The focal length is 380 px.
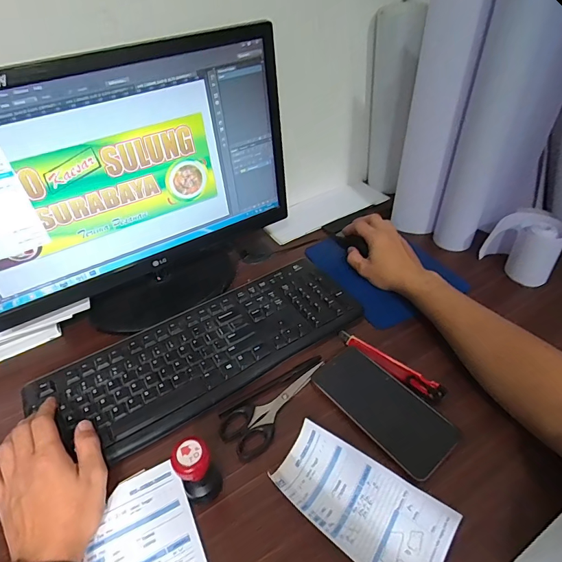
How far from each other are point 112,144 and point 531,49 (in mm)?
495

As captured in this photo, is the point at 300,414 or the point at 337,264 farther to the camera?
the point at 337,264

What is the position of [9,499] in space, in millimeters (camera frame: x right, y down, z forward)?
(-254, 204, 351)

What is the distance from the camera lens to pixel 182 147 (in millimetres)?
477

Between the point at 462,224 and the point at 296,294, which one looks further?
the point at 462,224

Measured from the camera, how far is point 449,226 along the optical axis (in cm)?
66.3

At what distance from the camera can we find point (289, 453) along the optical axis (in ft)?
1.365

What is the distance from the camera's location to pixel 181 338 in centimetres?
52.0

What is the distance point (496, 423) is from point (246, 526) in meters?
0.293

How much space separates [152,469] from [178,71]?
0.442 meters

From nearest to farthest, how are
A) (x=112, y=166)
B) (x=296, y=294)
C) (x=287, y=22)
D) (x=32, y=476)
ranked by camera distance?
(x=32, y=476)
(x=112, y=166)
(x=296, y=294)
(x=287, y=22)

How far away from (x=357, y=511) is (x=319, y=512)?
0.038m

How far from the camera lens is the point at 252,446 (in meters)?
0.419

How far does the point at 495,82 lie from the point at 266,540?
58.1 cm

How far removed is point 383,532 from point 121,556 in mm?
243

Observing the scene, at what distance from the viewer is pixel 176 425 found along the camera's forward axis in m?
0.439

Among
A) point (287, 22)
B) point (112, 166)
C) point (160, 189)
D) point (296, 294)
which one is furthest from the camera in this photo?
point (287, 22)

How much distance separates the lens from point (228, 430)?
43.9 centimetres

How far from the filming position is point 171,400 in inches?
17.89

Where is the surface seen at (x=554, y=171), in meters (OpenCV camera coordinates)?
(0.533, -0.214, 0.761)

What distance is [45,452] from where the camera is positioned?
0.363 meters

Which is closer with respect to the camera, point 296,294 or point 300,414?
point 300,414

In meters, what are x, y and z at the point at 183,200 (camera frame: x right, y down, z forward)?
(-0.133, -0.109, 0.514)
